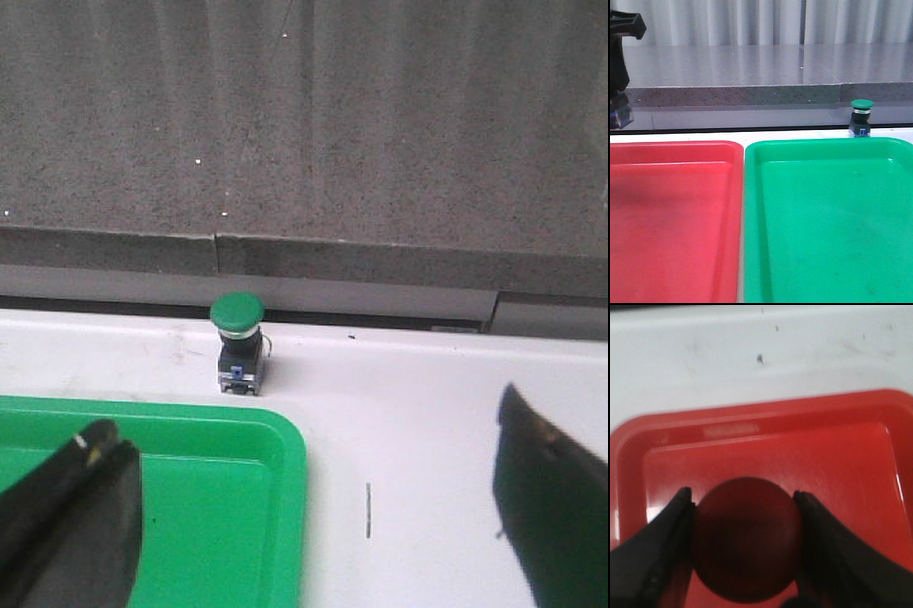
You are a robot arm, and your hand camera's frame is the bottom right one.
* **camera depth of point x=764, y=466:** 26.5 cm
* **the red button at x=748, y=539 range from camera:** 9.6 cm
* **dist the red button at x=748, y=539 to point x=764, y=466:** 17.0 cm
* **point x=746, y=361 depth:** 27.7 cm
